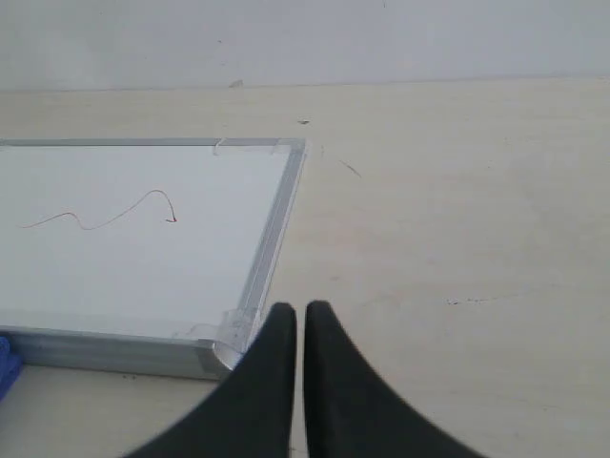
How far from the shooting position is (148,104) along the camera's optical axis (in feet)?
2.212

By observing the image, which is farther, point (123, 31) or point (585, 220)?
point (123, 31)

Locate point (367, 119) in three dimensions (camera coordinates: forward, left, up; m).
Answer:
(0.575, -0.078, 0.109)

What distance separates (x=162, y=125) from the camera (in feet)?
2.014

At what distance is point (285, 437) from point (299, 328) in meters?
0.036

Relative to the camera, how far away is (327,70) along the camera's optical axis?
66.2 centimetres

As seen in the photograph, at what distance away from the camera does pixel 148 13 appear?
2.136 ft

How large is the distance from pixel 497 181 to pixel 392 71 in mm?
266

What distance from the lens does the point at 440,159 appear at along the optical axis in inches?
19.20

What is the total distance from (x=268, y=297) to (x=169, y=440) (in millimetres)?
296

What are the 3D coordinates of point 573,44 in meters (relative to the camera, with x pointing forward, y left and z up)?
(0.592, -0.337, 0.206)

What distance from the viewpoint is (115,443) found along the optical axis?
280mm

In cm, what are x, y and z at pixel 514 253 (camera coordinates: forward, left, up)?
(37.0, -16.5, -3.5)

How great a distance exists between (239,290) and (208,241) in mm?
69

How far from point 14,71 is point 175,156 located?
1.302 feet

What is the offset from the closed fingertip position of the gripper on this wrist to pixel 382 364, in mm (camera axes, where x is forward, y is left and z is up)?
(181, -51, -67)

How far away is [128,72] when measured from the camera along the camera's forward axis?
71.3 cm

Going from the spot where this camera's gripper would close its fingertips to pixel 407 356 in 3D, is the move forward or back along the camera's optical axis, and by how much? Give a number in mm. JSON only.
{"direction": "forward", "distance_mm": 184}

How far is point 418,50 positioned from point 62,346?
1.747 ft

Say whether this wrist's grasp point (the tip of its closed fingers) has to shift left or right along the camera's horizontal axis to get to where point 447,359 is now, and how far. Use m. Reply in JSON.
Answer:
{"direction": "right", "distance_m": 0.092}

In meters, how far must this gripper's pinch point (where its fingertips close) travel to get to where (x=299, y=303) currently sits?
0.230

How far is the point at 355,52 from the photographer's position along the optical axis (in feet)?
2.098

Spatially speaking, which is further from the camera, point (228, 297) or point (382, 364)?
point (228, 297)

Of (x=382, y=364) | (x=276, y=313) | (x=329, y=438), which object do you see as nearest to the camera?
(x=329, y=438)

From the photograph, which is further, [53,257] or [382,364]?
[53,257]

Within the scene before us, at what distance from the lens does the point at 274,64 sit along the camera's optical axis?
2.194 feet

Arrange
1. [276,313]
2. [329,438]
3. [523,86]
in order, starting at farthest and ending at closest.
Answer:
[523,86] → [276,313] → [329,438]
